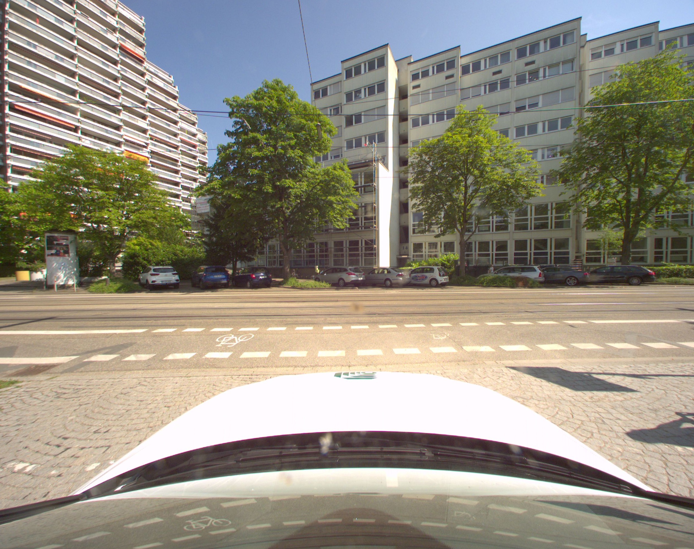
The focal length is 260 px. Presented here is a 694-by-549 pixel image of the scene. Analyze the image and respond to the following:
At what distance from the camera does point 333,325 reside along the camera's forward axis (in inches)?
272

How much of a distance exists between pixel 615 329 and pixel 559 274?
613 inches

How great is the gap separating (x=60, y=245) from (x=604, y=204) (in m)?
43.7

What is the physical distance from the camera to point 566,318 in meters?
7.15

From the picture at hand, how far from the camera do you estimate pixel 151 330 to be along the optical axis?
6570mm

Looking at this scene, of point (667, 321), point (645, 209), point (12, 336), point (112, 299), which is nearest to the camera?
point (12, 336)

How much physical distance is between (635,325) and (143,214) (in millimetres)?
25341

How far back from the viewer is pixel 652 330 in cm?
597

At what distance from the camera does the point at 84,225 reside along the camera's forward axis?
20369mm

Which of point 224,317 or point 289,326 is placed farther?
point 224,317

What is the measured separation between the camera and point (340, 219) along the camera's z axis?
21.0 metres

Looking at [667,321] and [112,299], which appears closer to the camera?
[667,321]

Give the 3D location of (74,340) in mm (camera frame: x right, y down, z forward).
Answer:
(-6282, 1509, 5876)

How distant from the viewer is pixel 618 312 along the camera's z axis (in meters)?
7.98

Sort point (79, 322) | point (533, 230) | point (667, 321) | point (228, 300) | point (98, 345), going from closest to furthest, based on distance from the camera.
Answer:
point (98, 345) → point (667, 321) → point (79, 322) → point (228, 300) → point (533, 230)

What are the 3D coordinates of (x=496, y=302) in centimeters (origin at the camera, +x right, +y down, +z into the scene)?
(572, 115, 1028)

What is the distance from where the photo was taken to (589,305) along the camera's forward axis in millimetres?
9297

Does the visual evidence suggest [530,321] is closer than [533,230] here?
Yes

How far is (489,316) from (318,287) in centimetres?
1121

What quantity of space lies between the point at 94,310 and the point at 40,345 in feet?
15.5

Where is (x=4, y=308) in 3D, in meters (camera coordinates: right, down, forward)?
(-13.65, 1.38, 10.19)

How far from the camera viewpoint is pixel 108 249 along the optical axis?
63.7 feet

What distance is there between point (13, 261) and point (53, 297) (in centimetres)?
2920
